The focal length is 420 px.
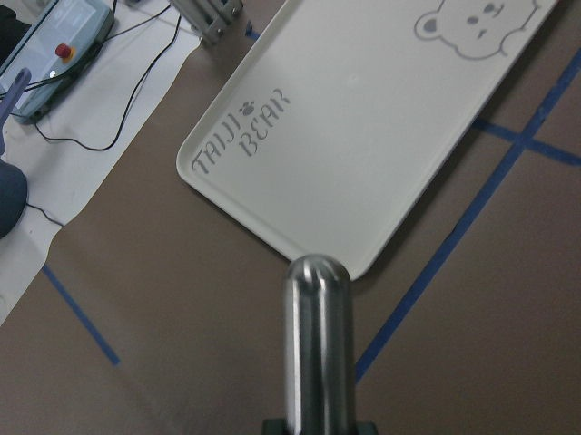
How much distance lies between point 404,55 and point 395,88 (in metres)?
0.039

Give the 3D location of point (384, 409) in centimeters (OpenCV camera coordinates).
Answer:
(7.2, 14.6, 32.5)

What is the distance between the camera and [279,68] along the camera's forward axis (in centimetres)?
48.7

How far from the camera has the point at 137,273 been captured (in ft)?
1.546

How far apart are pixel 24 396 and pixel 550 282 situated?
0.547 m

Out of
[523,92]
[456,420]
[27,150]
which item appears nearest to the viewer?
[456,420]

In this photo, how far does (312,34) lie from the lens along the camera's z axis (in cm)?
48.9

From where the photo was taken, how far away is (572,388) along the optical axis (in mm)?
282

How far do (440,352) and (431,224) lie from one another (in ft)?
0.340

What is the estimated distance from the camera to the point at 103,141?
0.722 m

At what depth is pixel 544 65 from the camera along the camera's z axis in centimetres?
36.5

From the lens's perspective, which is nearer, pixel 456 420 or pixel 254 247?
pixel 456 420

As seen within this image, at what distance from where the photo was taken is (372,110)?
0.419 m

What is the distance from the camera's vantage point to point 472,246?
33.9 cm

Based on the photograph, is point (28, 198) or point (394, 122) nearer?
point (394, 122)

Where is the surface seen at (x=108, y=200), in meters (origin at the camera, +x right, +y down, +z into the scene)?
(-0.230, -0.024, 0.532)

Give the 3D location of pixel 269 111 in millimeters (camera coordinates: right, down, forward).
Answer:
(-24, -120, 469)

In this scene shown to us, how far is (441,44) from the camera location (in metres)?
0.413

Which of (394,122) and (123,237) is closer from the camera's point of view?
(394,122)

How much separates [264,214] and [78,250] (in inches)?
10.21

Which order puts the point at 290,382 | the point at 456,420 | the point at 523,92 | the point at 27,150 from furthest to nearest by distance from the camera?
1. the point at 27,150
2. the point at 523,92
3. the point at 456,420
4. the point at 290,382

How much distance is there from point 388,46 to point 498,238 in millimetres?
230

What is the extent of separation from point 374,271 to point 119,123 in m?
0.549
